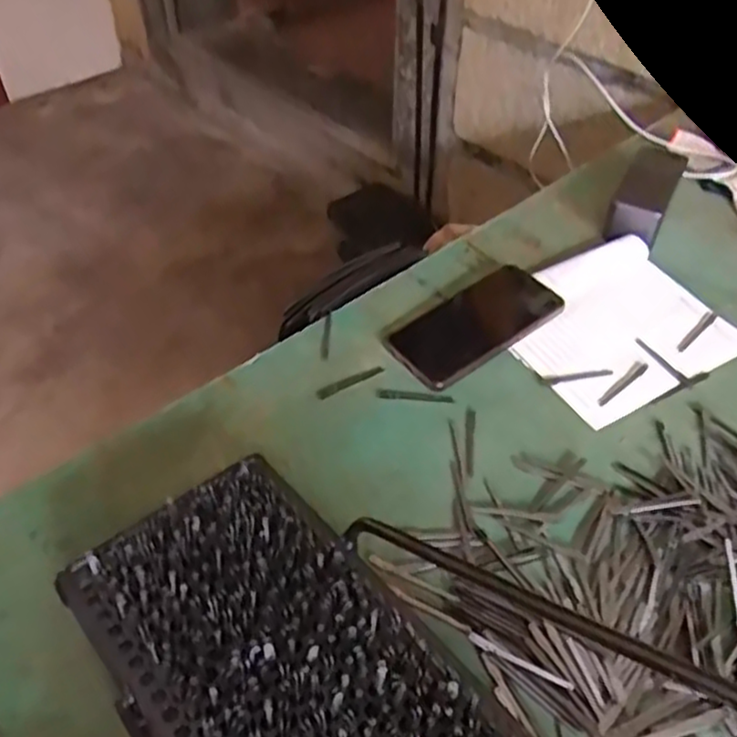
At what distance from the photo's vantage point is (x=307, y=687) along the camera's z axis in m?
0.370

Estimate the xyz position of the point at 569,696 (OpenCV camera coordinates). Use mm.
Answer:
(122, 199, 439)

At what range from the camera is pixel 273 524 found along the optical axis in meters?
0.434

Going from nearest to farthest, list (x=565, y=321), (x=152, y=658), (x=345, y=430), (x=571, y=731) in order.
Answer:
(x=152, y=658) < (x=571, y=731) < (x=345, y=430) < (x=565, y=321)

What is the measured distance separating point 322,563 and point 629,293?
0.440 m

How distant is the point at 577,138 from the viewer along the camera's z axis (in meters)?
1.197

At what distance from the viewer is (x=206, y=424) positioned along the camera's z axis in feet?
1.915

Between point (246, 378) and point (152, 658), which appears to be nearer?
point (152, 658)

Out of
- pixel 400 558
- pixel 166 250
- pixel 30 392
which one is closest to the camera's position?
pixel 400 558

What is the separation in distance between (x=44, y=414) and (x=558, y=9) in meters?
1.207

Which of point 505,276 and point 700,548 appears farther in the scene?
point 505,276

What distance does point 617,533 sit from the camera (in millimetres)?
523

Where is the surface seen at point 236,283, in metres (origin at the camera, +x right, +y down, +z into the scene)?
(-0.314, -0.203, 1.722)

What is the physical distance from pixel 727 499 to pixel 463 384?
221 mm

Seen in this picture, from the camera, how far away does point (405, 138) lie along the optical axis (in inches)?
61.41

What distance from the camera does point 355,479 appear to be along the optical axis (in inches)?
22.07

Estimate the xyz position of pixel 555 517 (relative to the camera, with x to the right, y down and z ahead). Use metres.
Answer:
(0.138, 0.110, 0.533)

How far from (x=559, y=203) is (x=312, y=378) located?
384 mm

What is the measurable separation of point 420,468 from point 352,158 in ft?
4.209

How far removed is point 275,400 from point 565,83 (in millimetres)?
824

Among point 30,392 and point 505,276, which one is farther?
point 30,392

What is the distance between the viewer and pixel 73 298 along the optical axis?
5.494ft

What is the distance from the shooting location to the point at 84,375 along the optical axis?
151.1cm
